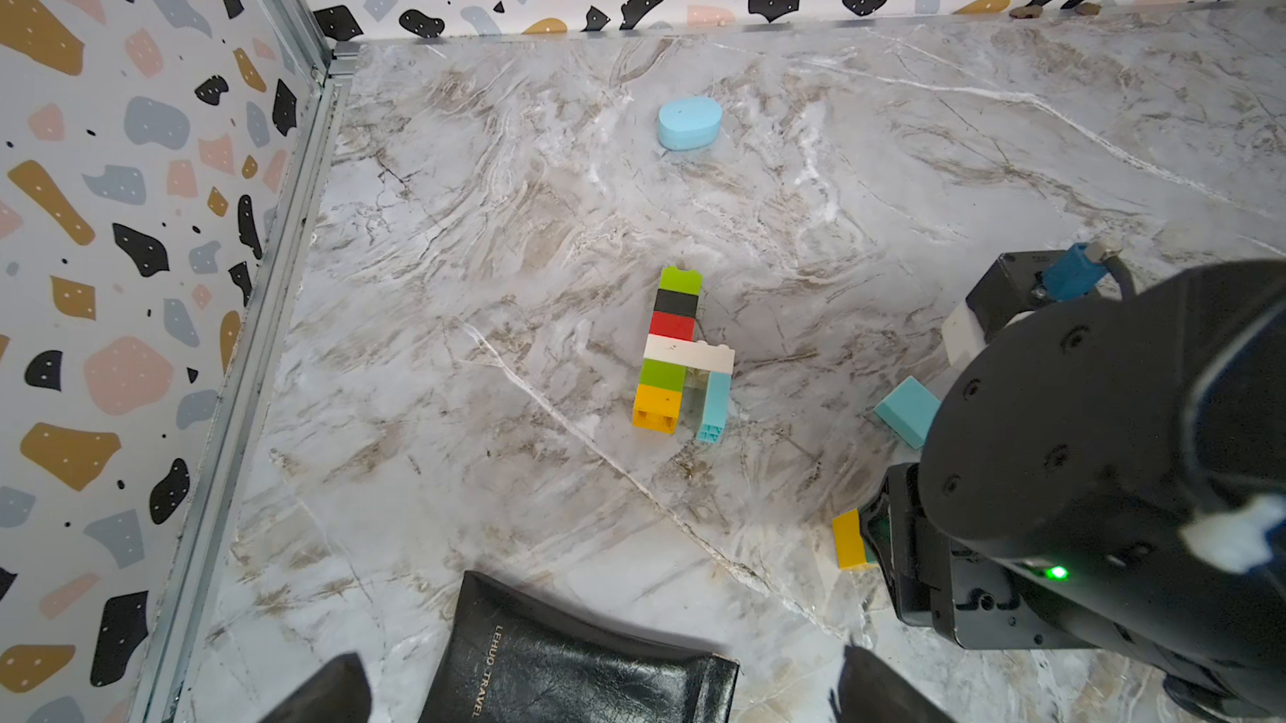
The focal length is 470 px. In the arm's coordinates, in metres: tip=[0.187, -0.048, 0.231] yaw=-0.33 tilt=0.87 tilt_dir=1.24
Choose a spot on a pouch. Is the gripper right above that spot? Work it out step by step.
Pouch: pixel (578, 699)
Spot straight below the gripper: (602, 638)
Error right in the image: about -0.015 m
Error up in the image: about -0.030 m
Image right, in the arm's axes = (cos(yaw), sin(yaw)) = (cos(-0.33), sin(-0.33)) = (0.946, -0.324)
Image up, in the arm's axes = (-sin(yaw), cos(yaw)) = (0.324, 0.946)
Move = error right * image right + error up * image up = -0.015 * (0.946, -0.324) + (-0.030) * (0.324, 0.946) = (-0.024, -0.024) m
New position = tip + move = (0.187, -0.048) + (-0.024, -0.024) = (0.163, -0.072) m
Length of the move = sqrt((-0.024)^2 + (-0.024)^2) = 0.034 m
Lined up (within 0.02 m)? 0.034 >= 0.02, so no
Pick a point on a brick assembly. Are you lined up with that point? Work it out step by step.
Brick assembly: pixel (671, 354)
Spot straight below the gripper: (602, 638)
Error right in the image: about 0.050 m
Error up in the image: about 0.176 m
Image right, in the arm's axes = (cos(yaw), sin(yaw)) = (cos(-0.33), sin(-0.33)) = (0.946, -0.324)
Image up, in the arm's axes = (-sin(yaw), cos(yaw)) = (0.324, 0.946)
Move = error right * image right + error up * image up = 0.050 * (0.946, -0.324) + 0.176 * (0.324, 0.946) = (0.104, 0.150) m
New position = tip + move = (0.187, -0.048) + (0.104, 0.150) = (0.291, 0.102) m
Length of the move = sqrt(0.104^2 + 0.150^2) = 0.183 m
Lined up (within 0.02 m)? 0.183 >= 0.02, so no
